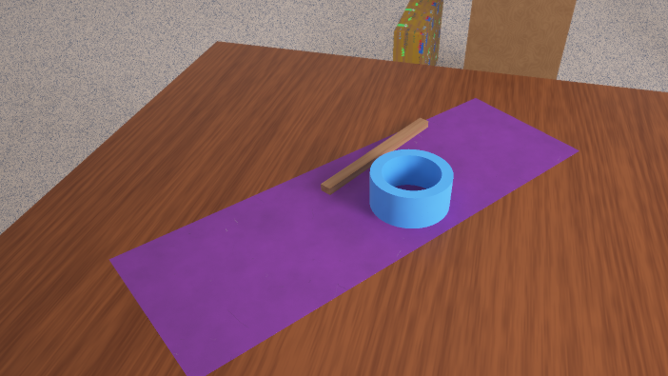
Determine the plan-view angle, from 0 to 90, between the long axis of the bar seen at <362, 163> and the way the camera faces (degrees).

44 deg.

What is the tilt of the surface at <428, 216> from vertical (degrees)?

0 deg.

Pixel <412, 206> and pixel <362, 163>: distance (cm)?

14.2 centimeters.

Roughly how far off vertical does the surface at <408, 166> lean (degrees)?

0 deg.

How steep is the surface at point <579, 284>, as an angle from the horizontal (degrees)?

0 deg.

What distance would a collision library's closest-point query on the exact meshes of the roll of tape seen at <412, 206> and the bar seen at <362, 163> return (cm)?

3.7 centimeters.

